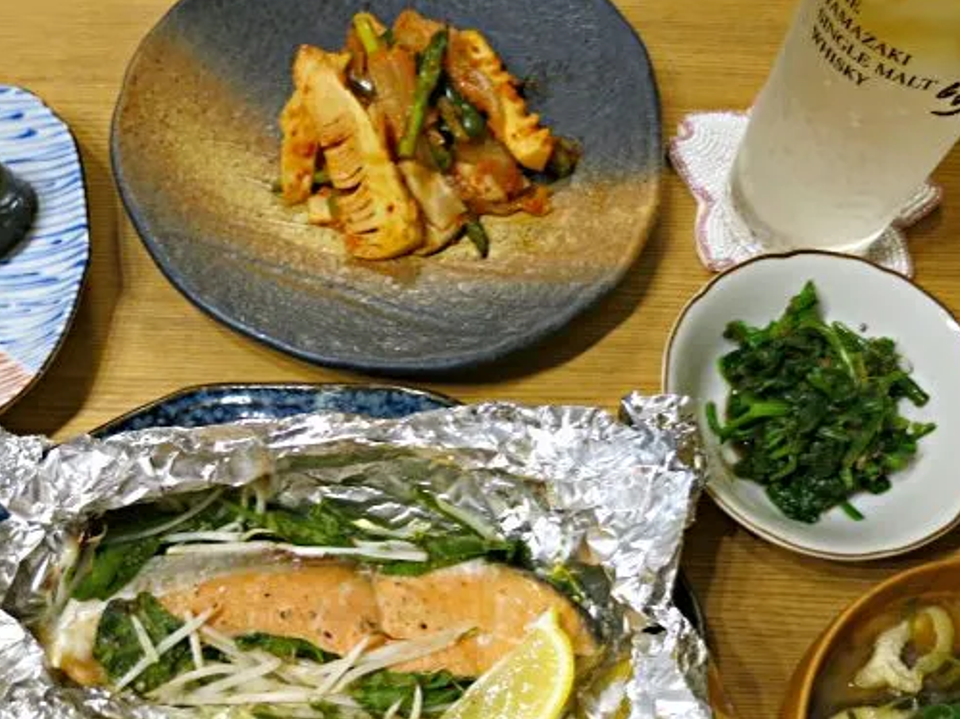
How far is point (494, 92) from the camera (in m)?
0.448
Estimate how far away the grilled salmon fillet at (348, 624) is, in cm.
37.9
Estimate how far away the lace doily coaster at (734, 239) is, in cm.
44.1
